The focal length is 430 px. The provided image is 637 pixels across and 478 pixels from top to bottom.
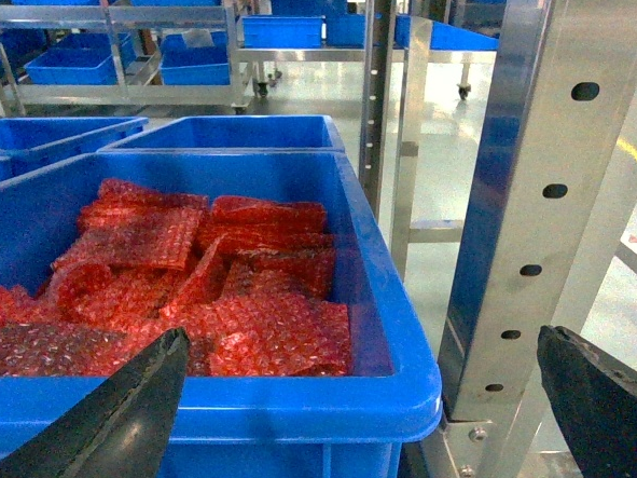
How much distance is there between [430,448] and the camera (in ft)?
0.990

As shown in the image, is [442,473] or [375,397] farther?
[442,473]

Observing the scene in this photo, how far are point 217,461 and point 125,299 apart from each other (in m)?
0.245

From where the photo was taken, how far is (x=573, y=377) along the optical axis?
88mm

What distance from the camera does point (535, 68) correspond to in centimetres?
19.4

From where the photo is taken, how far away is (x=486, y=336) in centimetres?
27.2

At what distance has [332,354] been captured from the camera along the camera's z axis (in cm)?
27.6

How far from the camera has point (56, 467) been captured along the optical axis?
0.200 feet

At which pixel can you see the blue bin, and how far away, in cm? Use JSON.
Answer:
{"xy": [293, 395], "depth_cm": 14.8}

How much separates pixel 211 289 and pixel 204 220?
0.444ft

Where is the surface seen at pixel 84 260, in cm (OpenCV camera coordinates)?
(-22.4, 2.1, 41.6)

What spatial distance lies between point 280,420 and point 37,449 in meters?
0.089

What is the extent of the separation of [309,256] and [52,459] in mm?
424

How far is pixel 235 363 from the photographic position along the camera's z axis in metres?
0.272

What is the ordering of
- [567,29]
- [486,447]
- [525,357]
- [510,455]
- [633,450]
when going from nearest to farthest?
[633,450] → [567,29] → [525,357] → [486,447] → [510,455]

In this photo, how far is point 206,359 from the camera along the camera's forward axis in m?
0.285

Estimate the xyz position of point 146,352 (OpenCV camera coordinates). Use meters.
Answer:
(-0.035, 0.023, 0.087)

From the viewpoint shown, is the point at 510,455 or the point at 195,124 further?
the point at 195,124
